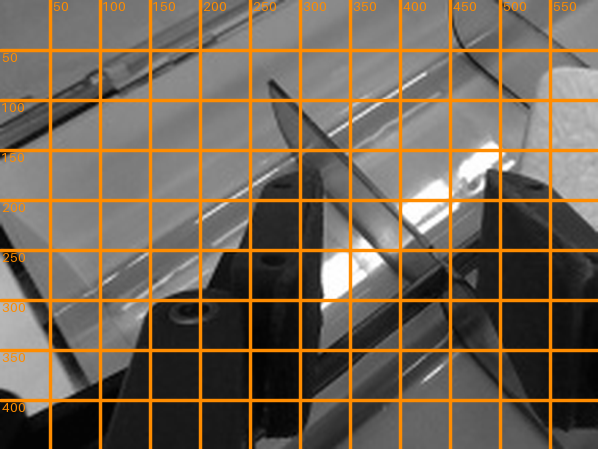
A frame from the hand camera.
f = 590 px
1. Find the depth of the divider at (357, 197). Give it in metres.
~0.132 meters
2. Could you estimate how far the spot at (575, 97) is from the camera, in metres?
~0.101 meters
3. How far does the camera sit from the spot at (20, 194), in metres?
~0.164 meters
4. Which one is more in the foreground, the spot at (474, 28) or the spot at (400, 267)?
the spot at (400, 267)
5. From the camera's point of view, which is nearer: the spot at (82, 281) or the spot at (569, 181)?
the spot at (569, 181)
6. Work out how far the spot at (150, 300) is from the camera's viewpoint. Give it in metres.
~0.143 meters
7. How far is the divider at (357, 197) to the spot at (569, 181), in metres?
~0.046 meters
